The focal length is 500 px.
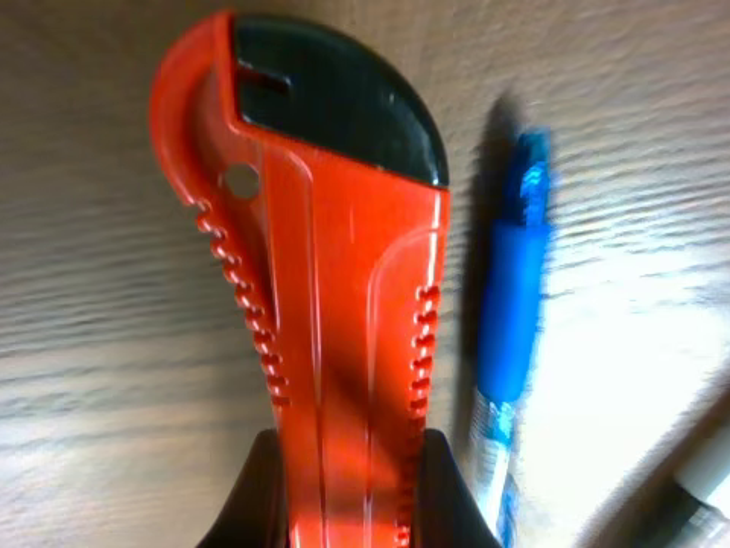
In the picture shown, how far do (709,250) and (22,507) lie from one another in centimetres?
18.5

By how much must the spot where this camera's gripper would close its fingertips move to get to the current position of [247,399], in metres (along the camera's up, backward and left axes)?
(0.004, -0.025, 0.026)

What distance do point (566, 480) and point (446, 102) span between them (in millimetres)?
108

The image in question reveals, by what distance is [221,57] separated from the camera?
6.1 cm

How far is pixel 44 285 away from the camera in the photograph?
10.4cm

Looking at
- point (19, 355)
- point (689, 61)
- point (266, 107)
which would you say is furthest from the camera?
point (19, 355)

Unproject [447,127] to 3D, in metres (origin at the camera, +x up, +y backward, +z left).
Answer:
(0.028, -0.094, -0.016)

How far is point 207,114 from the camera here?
65 mm

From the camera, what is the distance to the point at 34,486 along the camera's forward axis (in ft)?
0.42

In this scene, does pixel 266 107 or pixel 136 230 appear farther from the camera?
pixel 136 230

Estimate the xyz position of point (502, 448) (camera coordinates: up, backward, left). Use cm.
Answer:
(-4.2, -11.9, -3.3)

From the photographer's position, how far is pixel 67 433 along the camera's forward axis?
0.401 ft

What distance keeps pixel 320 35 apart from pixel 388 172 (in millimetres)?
19

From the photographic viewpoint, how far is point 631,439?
0.13 m

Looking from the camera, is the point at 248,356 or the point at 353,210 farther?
the point at 248,356

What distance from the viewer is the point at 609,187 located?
10.1cm

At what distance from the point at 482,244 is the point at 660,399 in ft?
0.22

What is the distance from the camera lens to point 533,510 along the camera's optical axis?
142 mm

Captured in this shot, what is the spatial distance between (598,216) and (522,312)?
2.6cm

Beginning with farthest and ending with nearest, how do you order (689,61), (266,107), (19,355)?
(19,355) > (689,61) > (266,107)

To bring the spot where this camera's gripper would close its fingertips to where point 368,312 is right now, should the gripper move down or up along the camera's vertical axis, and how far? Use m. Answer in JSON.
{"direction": "up", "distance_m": 0.029}

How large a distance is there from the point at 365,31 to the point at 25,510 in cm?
15.1

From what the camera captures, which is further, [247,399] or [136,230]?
[247,399]

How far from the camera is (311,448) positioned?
0.250ft

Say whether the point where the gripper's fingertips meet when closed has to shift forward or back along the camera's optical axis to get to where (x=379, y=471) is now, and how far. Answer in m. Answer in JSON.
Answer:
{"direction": "back", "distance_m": 0.017}

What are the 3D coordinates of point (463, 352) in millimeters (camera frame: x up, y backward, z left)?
(-18, -117, -23)

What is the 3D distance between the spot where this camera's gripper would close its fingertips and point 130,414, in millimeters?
61
